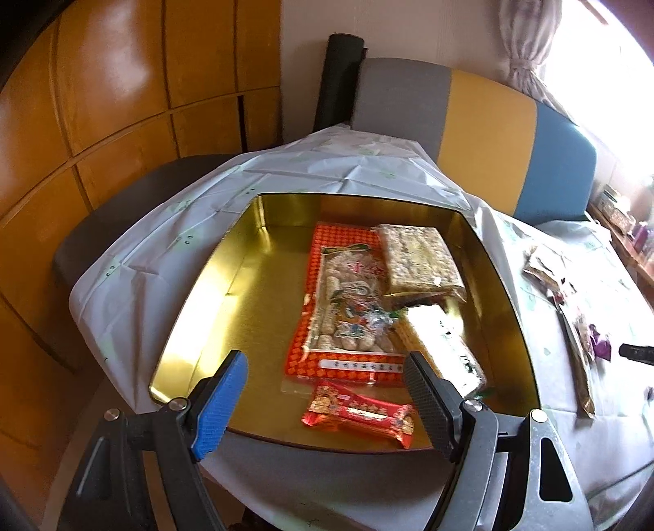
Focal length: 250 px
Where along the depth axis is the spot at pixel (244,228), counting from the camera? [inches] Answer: 11.1
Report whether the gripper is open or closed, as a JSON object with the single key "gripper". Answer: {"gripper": "open"}
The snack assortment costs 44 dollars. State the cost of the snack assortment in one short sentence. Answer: The snack assortment costs 44 dollars.
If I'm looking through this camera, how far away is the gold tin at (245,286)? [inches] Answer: 10.2
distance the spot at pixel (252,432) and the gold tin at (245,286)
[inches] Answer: 6.0
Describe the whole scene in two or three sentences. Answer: A shiny gold tray holding several packaged snacks sits on a table covered with a pale, wrinkled cloth. Two dark gripper fingers reach in from the bottom of the view. Behind the table are glossy wooden panels, a chair or cushion with grey, yellow and blue sections, and a bright window with a curtain.
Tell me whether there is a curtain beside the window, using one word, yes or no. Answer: Yes
